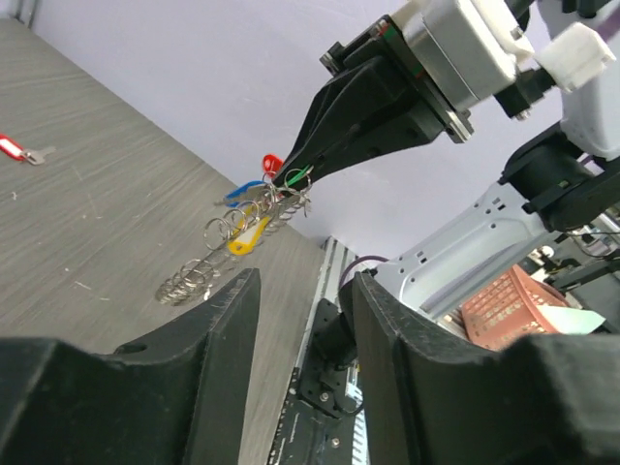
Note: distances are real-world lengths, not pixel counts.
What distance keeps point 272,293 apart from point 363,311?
0.47 m

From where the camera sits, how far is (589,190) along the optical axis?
1.211 feet

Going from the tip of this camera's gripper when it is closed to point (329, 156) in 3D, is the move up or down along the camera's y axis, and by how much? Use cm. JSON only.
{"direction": "up", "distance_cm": 6.7}

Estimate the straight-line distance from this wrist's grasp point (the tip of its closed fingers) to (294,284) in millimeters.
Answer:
496

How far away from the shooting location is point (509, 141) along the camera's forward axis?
2.245 ft

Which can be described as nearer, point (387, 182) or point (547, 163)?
point (547, 163)

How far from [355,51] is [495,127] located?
0.56 metres

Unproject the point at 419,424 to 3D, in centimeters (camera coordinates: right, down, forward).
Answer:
(2.0, 3.4, 6.7)

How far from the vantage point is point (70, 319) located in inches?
14.81

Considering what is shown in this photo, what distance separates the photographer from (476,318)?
918 millimetres

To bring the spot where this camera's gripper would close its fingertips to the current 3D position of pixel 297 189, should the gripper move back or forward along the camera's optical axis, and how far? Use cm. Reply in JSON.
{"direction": "forward", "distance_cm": 11.6}

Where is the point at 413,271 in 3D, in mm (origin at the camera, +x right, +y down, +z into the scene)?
(125, 46, 461)

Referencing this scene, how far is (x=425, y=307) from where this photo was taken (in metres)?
0.87

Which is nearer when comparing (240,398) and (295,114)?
(240,398)

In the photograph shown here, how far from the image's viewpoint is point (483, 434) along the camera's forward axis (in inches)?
1.97

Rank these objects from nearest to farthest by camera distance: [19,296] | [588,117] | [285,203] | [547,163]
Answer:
1. [285,203]
2. [588,117]
3. [19,296]
4. [547,163]

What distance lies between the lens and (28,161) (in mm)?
474

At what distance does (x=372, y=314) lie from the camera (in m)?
0.11

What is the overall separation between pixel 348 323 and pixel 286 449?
17.6cm

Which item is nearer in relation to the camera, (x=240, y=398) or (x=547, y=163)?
(x=240, y=398)

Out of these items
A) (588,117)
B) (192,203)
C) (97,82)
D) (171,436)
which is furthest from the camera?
(97,82)

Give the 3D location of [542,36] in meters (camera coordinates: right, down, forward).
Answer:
(0.367, -0.312, 0.593)

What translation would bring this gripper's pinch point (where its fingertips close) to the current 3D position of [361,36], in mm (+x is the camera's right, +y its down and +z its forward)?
(31, -128, 62)

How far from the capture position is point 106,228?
0.48m

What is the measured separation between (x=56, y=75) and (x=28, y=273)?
1.385ft

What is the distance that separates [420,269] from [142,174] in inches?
17.38

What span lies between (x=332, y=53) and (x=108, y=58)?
0.64 m
